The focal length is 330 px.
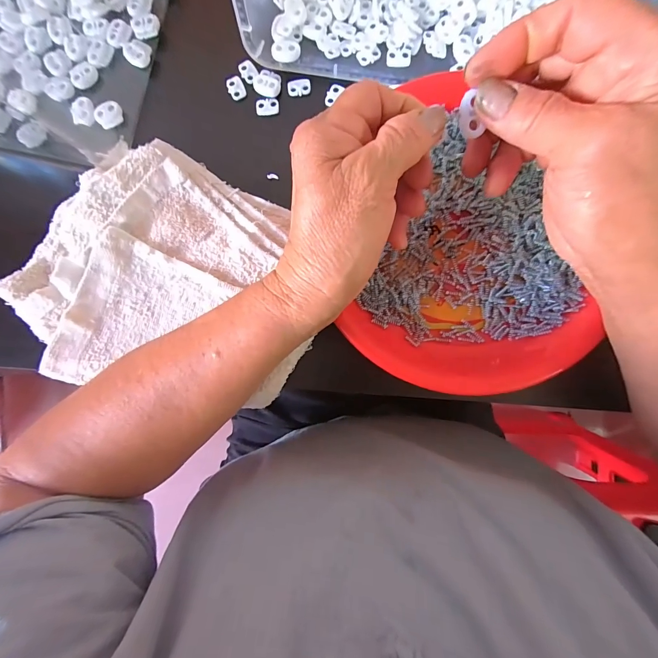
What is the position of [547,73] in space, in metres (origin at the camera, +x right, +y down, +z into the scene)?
(0.107, -0.125, 0.162)

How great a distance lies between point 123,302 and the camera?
0.249 meters

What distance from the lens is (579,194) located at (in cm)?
14.7

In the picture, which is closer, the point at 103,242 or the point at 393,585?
the point at 393,585

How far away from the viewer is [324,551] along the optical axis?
0.182 m

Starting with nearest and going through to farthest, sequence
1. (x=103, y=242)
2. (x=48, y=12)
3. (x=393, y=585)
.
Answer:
(x=393, y=585) → (x=103, y=242) → (x=48, y=12)

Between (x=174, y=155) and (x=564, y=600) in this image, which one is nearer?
(x=564, y=600)

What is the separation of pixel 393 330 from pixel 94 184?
249mm

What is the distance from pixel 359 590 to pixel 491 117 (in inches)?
9.74

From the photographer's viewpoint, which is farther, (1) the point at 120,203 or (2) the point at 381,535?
(1) the point at 120,203

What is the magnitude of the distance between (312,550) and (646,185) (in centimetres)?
23.0

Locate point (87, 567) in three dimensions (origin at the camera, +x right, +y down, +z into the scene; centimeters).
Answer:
(-12.1, 12.0, 16.7)

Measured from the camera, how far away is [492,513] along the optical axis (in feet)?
0.665

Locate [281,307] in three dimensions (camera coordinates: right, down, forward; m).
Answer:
(-0.026, -0.011, 0.178)

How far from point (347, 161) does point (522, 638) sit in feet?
0.753

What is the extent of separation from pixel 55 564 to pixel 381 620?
6.32 inches

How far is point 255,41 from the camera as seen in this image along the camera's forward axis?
0.851 feet

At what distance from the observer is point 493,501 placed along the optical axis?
21.2cm

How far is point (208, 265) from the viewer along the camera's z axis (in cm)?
25.0

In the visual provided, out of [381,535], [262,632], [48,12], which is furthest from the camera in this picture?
[48,12]

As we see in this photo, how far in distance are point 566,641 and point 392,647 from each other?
77 millimetres

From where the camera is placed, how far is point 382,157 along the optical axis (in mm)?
154

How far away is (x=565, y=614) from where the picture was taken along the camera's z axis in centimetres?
15.3
